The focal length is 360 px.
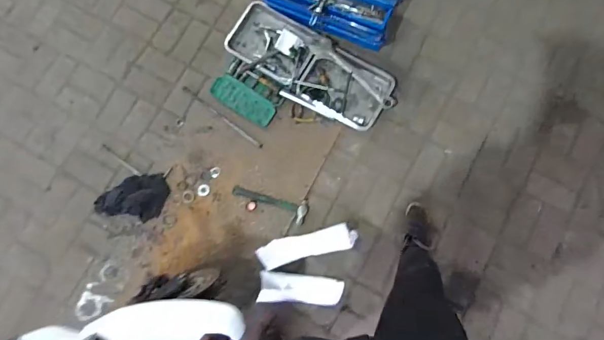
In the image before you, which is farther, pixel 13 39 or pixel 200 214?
pixel 13 39

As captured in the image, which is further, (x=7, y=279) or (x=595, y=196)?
(x=7, y=279)

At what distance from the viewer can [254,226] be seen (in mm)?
1492

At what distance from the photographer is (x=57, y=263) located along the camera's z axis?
155.8cm

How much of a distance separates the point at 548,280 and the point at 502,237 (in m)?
0.232

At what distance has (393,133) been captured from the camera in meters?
1.482

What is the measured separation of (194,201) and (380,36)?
1.018 metres

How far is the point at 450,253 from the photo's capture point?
1487mm

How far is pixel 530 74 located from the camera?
1.517 meters

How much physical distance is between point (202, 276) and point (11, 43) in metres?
1.435

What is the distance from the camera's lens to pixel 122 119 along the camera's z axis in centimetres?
158.5

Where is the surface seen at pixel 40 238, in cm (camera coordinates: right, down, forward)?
(-111.1, 28.8, 158.4)

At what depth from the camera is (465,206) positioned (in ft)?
4.936

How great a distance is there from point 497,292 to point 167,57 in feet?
5.618

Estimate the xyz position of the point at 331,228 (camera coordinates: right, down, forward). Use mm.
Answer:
(122, 232, 1448)

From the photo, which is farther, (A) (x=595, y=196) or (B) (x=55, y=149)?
(B) (x=55, y=149)

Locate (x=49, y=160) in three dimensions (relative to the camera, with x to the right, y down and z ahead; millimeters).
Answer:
(-1082, -44, 1577)

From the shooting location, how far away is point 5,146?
1601mm

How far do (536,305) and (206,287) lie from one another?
1338 millimetres

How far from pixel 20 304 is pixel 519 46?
93.86 inches

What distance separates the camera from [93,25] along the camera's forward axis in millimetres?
1651
